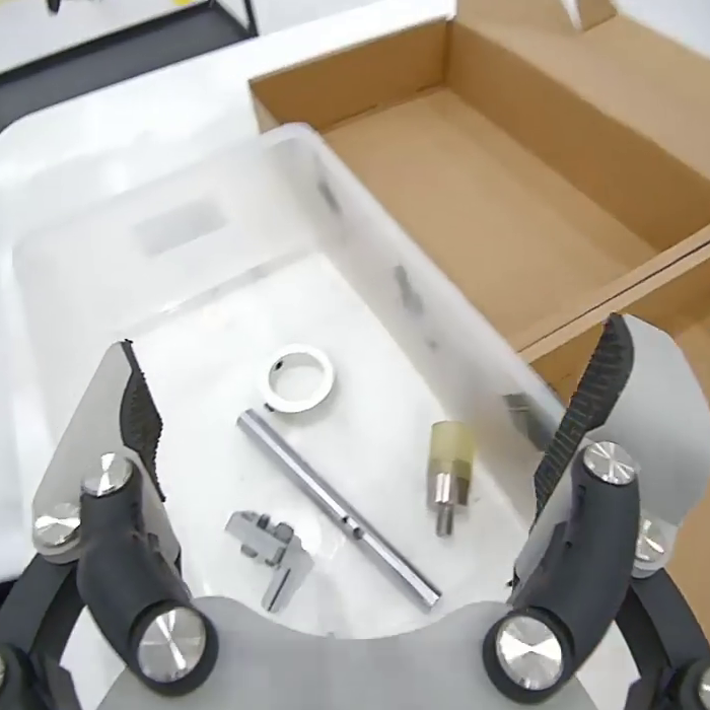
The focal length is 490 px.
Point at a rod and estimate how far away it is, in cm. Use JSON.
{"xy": [346, 518], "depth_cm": 27.3}
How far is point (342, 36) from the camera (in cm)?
58.9
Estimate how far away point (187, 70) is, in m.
0.545
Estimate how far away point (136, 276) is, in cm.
34.6
